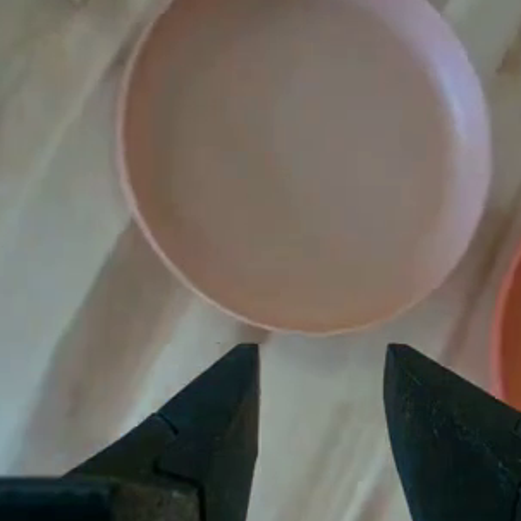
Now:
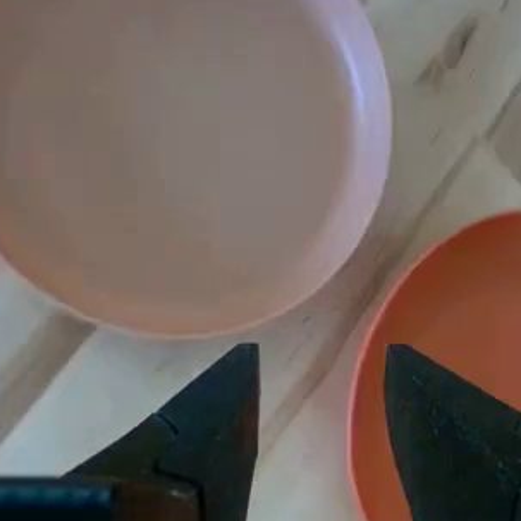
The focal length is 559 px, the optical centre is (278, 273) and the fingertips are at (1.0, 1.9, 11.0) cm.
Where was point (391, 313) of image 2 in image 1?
[514, 286]
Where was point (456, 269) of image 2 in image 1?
out of view
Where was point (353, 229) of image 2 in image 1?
[469, 217]
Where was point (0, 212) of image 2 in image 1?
[185, 244]
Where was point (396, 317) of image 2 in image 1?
[518, 288]
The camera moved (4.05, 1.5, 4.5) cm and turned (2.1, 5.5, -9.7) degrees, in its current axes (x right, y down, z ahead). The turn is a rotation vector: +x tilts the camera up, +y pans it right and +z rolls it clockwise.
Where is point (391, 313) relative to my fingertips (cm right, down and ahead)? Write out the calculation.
In image 1: (514, 286)
Lens distortion: small
With the camera's turn undone = (514, 286) rotated by (-2.1, -5.5, 9.7) degrees = (447, 340)
Shift in x = 447 − 391 = 56 px
Pixels from centre = 447 − 278 = 169 px
Depth = (focal length × move right − pixels from centre × move ahead) / shift = (559 × 4.05 − 169 × 4.5) / 56 = (2263.95 − 760.5) / 56 = 1503.45 / 56 = 26.8 cm
Right of the camera = (x − centre x) × depth / focal length = (391 − 278) × 26.8 / 559 = 5.4 cm
Down from the camera = (y − centre y) × depth / focal length = (313 − 273) × 26.8 / 559 = 1.9 cm
From the fingertips = (right, down, depth) − fingertips = (5.4, 1.9, 26.8) − (1.0, 1.9, 11.0) = (4.4, 0.0, 15.8) cm
Would closing now pinch that exact spot? no
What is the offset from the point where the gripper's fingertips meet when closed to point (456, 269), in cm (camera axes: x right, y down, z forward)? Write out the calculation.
In image 1: out of view, so can't triangulate
Depth by eye ≈ 28.2 cm
Right of the camera = (x − centre x) × depth / focal length = (456 − 278) × 28.2 / 559 = 9.0 cm
Down from the camera = (y − centre y) × depth / focal length = (269 − 273) × 28.2 / 559 = -0.2 cm
From the fingertips = (right, down, depth) − fingertips = (9.0, -0.2, 28.2) − (1.0, 1.9, 11.0) = (8.0, -2.1, 17.2) cm
Would closing now pinch that exact spot? no
